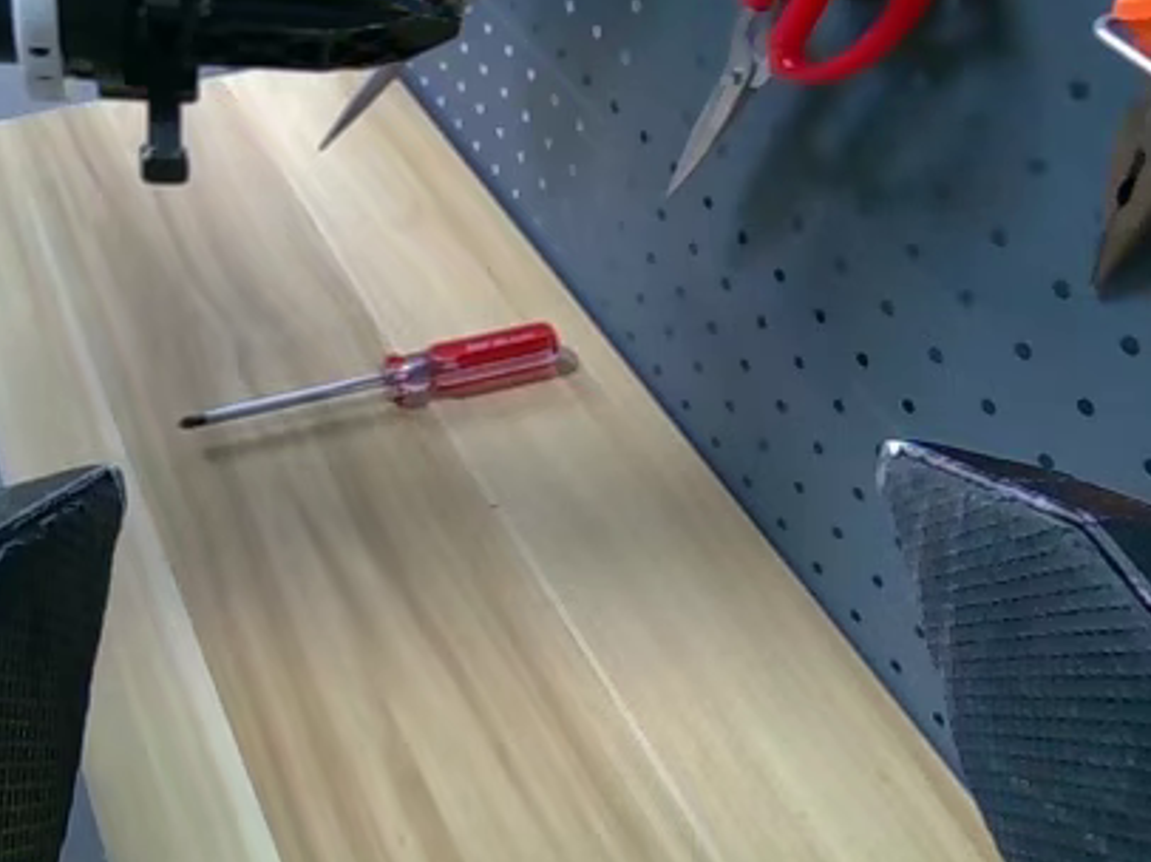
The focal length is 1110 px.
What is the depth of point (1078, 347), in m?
0.31
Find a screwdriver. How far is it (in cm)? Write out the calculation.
Pixel: (491, 361)
Edges: (180, 424), (566, 346)
Span in the image = sqrt((566 - 180)^2 + (424 - 346)^2) = 394 px
Physical span ≈ 18.9 cm
Distance = focal length * physical span / span in the image = 1110 * 18.9 / 394 = 53.2 cm
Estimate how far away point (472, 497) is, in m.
0.48
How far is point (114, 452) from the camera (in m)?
0.49
